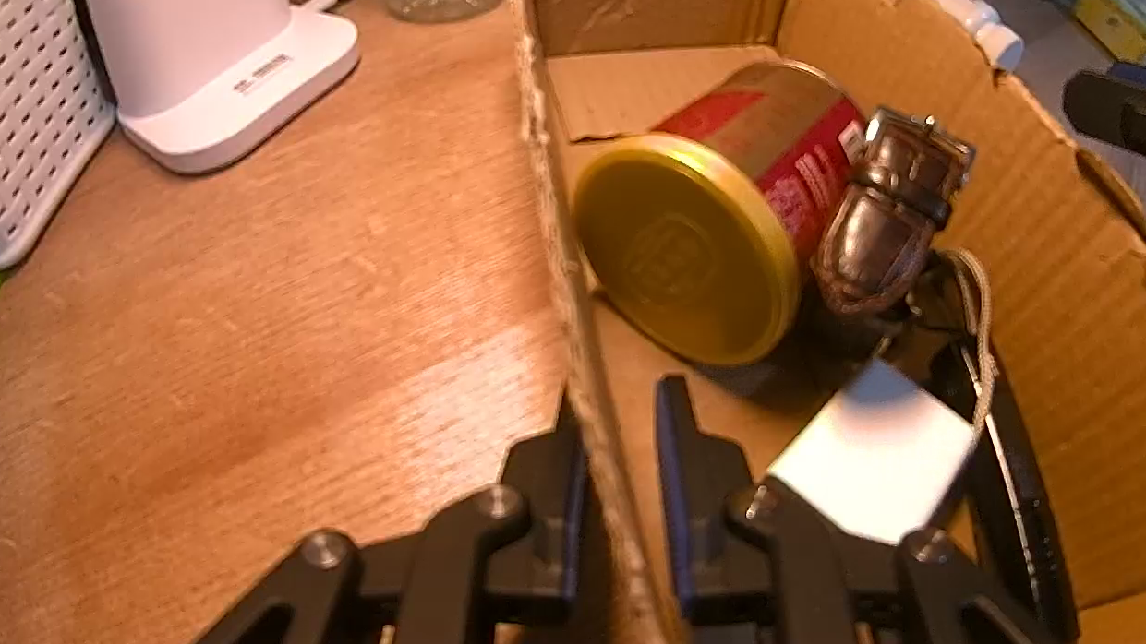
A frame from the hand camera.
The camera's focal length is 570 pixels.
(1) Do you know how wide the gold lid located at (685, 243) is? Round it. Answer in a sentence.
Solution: The gold lid located at (685, 243) has a width of 5 cm.
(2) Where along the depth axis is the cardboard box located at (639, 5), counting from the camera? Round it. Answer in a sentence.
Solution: From where the picture was taken, the cardboard box located at (639, 5) is about 21 cm away.
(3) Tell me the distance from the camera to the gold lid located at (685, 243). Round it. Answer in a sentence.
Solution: Measured from the camera, the gold lid located at (685, 243) is 12 cm away.
